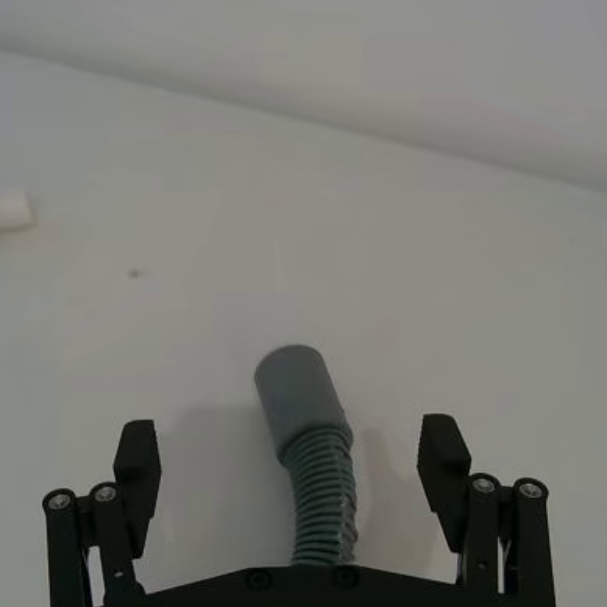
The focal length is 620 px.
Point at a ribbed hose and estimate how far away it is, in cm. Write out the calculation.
Location: (315, 459)
Endpoints: (296, 498), (355, 493)
Size in pixels = √((355 − 296)² + (498 − 493)²) = 59 px
Actual size ≈ 1.7 cm
Distance = focal length × actual size / size in pixels = 620 × 1.7 / 59 = 17.9 cm
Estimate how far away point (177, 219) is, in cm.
28.7
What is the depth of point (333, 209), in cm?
29.0
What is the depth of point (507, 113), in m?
0.309
